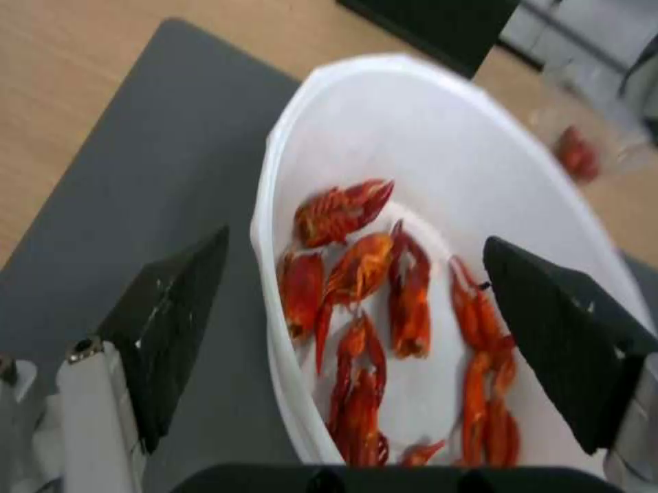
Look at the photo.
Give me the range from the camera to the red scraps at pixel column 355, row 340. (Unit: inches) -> I'd estimate 8.2in.
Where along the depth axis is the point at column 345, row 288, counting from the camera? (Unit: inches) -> Depth: 8.6in.
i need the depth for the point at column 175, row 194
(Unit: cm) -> Approximately 23.6cm.
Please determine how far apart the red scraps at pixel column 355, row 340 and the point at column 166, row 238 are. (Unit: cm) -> approx 13.4cm
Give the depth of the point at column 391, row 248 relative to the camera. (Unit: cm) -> Looks like 23.5cm.
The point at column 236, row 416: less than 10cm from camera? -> No.
